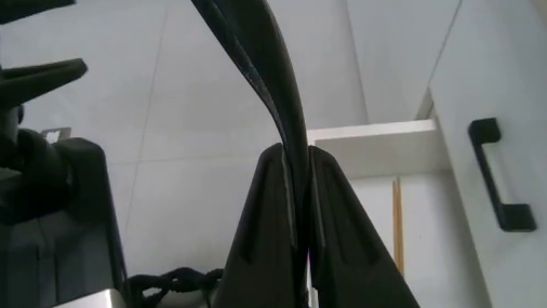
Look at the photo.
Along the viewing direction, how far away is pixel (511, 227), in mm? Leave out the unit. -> 279
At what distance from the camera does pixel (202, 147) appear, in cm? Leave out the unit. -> 113.7
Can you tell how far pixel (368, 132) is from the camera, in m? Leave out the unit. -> 0.504
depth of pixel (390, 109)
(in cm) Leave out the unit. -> 68.8
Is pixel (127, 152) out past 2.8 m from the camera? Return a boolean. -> False
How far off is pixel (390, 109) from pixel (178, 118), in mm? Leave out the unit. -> 763
